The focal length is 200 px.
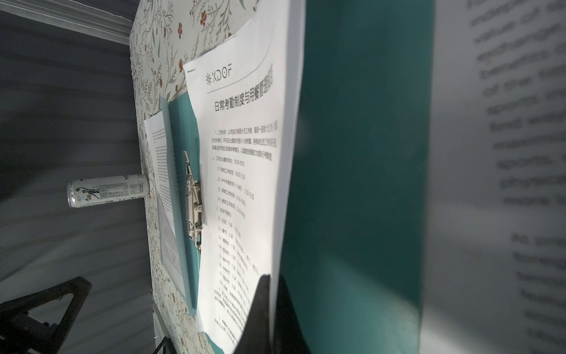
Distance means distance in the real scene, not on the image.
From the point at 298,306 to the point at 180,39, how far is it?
308 millimetres

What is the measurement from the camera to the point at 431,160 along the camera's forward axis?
75 mm

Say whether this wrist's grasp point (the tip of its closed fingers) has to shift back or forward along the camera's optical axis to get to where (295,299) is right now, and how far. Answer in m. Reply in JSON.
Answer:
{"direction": "forward", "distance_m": 0.042}

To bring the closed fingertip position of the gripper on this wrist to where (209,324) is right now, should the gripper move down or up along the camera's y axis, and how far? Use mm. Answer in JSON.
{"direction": "down", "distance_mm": 118}

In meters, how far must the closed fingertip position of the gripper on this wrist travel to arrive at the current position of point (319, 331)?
0.059

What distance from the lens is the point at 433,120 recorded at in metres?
0.073

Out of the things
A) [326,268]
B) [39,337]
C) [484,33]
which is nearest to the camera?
[484,33]

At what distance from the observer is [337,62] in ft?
0.323

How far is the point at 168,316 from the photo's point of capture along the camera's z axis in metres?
0.471

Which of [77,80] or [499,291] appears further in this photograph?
[77,80]

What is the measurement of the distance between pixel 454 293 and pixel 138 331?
2.839 feet

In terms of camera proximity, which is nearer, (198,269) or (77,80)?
(198,269)

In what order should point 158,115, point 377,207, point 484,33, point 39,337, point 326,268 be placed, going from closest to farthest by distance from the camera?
point 484,33 < point 377,207 < point 326,268 < point 39,337 < point 158,115

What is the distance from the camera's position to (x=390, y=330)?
9.1 centimetres

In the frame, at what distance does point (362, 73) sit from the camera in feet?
0.295

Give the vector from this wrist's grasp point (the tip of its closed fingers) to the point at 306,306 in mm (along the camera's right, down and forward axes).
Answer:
(23, 31, 35)

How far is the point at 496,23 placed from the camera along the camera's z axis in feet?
0.197

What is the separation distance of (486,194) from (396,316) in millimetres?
61

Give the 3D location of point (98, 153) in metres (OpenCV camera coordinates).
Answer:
(-0.476, -0.049, 0.542)

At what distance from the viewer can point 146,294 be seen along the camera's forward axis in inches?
25.24

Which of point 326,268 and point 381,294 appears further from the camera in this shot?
point 326,268

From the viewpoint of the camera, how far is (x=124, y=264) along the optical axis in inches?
23.56

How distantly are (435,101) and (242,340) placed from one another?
10.0 centimetres

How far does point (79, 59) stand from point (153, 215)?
0.420 m

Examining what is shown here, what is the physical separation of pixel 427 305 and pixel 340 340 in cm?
5.6

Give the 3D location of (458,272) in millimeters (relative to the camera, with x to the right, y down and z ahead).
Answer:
(68, 34, 72)

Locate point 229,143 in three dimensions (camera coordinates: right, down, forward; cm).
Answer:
(-3.8, -2.3, 17.1)
